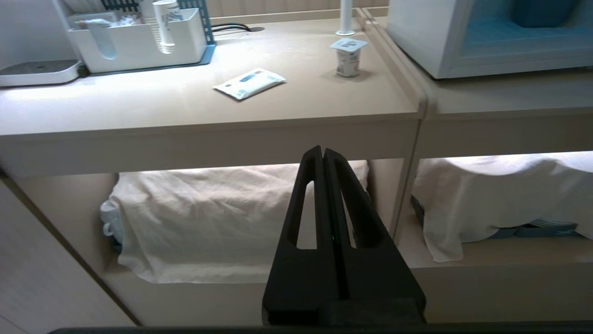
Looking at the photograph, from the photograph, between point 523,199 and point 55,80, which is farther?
point 523,199

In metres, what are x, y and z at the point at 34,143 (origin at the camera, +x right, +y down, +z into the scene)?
(-0.478, -0.051, 0.552)

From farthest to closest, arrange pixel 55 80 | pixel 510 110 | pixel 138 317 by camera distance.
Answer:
pixel 138 317, pixel 55 80, pixel 510 110

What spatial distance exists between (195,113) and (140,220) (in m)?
0.462

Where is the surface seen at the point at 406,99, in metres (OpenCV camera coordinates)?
(0.203, -0.129, 0.548)

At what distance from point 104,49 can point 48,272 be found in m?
0.615

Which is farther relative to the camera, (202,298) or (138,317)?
(138,317)

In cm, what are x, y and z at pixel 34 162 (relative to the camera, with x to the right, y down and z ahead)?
(-50.4, -1.6, 58.3)

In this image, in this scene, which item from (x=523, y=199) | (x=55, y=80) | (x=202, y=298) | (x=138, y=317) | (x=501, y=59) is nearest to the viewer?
(x=501, y=59)

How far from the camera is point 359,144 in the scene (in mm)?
557

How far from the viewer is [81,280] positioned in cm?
84.9

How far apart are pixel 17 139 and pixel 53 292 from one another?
1.896ft

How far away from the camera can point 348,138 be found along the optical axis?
548mm

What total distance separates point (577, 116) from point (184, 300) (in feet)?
3.442

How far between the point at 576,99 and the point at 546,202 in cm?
37.9

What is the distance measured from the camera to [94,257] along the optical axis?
2.772 feet

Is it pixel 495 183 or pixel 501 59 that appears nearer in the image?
pixel 501 59

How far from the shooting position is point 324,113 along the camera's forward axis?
0.524 meters

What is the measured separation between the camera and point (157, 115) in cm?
56.0

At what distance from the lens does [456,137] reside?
544mm

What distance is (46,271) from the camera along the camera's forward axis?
0.817 meters

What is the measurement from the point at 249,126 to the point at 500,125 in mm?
439

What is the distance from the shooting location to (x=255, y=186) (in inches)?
33.54
